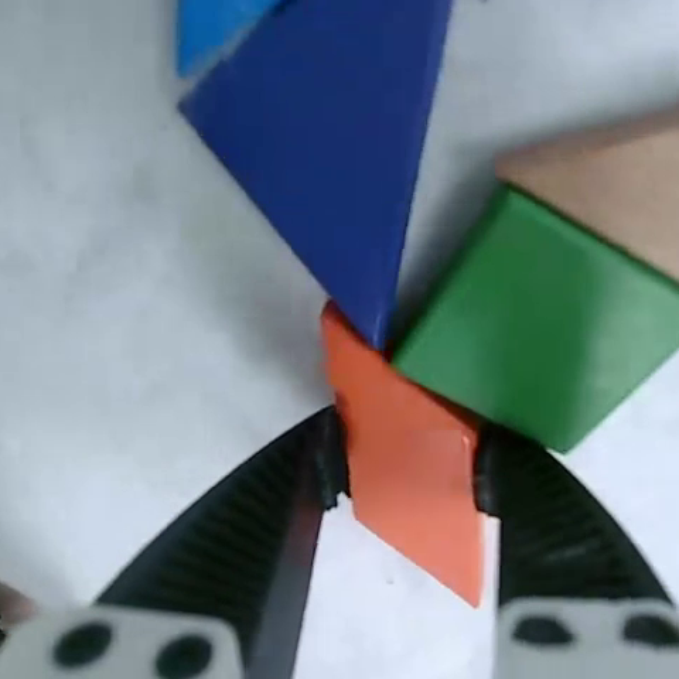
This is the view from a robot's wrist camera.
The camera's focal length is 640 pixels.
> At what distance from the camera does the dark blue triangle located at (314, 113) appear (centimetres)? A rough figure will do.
Its depth is about 9 centimetres.
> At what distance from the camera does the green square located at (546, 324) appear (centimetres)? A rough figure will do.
Its depth is about 10 centimetres.
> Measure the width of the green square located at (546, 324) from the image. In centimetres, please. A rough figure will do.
It's about 4 centimetres across.
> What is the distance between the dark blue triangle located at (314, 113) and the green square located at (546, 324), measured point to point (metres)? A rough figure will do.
Estimated: 0.05 metres.
